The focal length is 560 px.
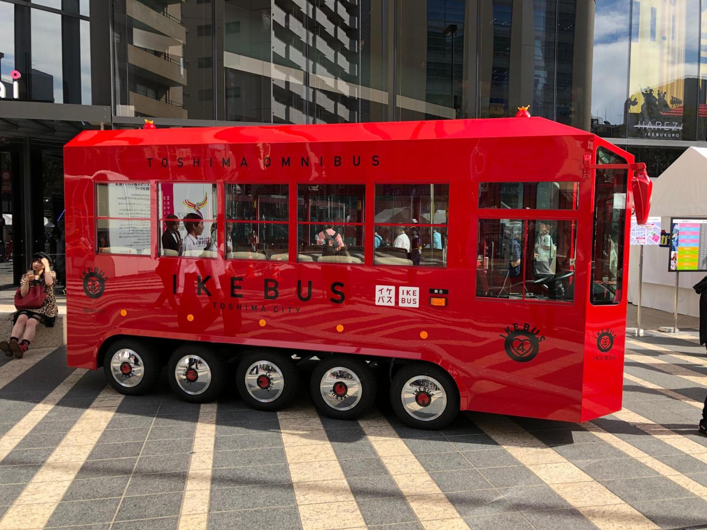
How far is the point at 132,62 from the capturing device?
508 inches

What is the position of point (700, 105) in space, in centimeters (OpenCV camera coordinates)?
(982, -453, 1581)

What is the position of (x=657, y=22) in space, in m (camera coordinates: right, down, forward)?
(8.46, -6.74, 15.52)

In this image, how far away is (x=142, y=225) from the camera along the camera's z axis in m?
5.98

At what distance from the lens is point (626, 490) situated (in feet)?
13.9

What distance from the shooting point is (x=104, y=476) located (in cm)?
440

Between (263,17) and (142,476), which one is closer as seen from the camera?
(142,476)

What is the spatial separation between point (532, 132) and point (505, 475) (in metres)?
2.93

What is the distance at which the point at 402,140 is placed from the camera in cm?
527

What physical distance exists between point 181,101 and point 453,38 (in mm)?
6884

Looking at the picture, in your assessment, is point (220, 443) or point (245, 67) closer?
point (220, 443)

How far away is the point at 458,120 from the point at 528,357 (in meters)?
2.27

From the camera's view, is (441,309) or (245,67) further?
(245,67)

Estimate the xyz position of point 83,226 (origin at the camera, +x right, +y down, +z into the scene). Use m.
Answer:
(-2.98, -0.43, 6.17)

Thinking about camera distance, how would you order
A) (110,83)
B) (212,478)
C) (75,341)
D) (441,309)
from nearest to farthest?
(212,478), (441,309), (75,341), (110,83)

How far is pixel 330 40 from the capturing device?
1388cm

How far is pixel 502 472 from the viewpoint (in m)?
4.57

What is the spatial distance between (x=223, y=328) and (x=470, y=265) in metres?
2.62

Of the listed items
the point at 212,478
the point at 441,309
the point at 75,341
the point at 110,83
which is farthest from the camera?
the point at 110,83

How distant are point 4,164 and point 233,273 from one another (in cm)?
1151

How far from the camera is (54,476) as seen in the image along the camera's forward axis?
4387 millimetres

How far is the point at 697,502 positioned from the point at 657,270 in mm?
10019

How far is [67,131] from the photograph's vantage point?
13305mm
